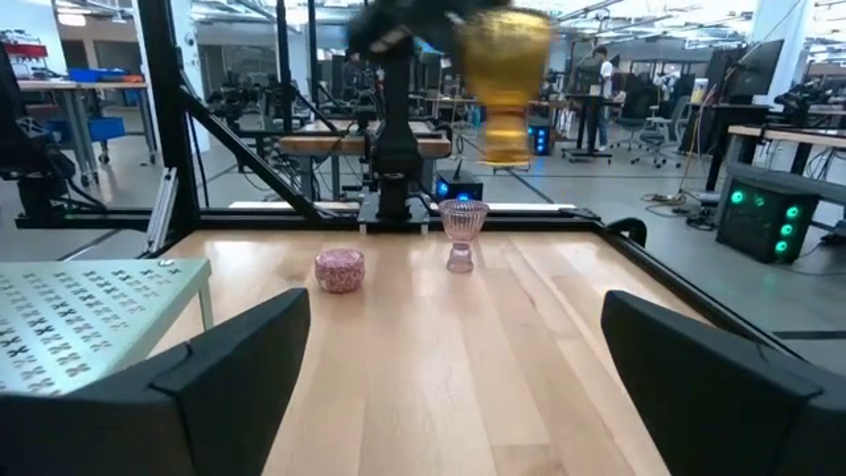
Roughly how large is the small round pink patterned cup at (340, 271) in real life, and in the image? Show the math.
True size ≈ 5.8 cm
Edges: (316, 271), (364, 271)
Apparent size = 364 − 316 = 48 px
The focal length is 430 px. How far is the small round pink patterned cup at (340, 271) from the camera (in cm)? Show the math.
Depth = focal length × true size / apparent size = 430 × 5.8 / 48 = 52.0 cm
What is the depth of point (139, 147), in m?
5.137
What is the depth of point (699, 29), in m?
4.667
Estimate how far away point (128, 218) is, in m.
0.745
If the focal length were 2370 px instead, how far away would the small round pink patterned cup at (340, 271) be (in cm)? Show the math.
Depth = focal length × true size / apparent size = 2370 × 5.8 / 48 = 286.4 cm
